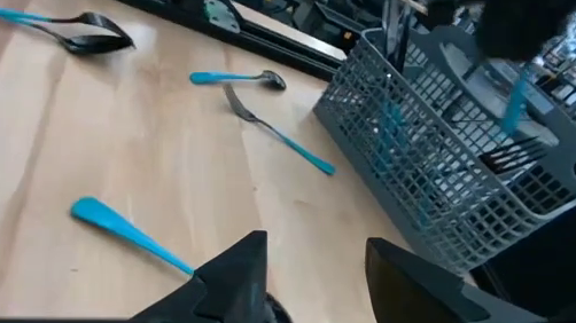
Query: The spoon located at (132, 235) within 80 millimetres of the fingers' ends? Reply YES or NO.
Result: NO
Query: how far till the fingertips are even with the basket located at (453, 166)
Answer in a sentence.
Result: The basket located at (453, 166) is 290 millimetres ahead.
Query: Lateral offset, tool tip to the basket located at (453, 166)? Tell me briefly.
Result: For the basket located at (453, 166): 176 millimetres to the right.
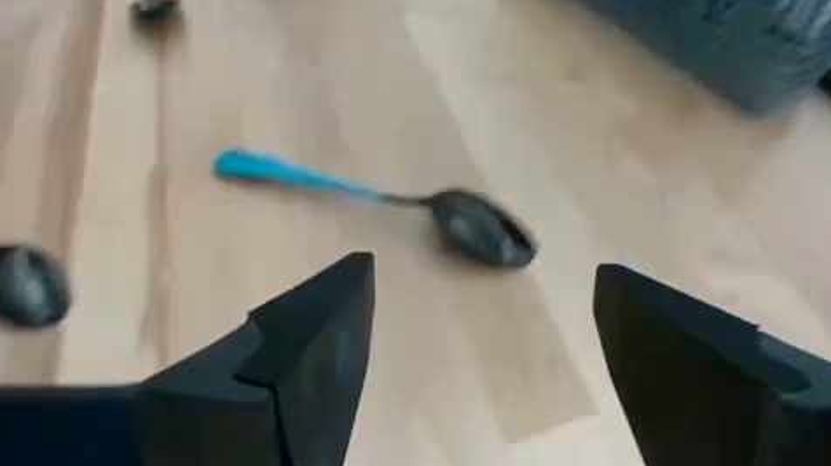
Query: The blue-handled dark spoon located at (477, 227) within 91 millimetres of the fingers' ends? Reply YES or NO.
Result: NO
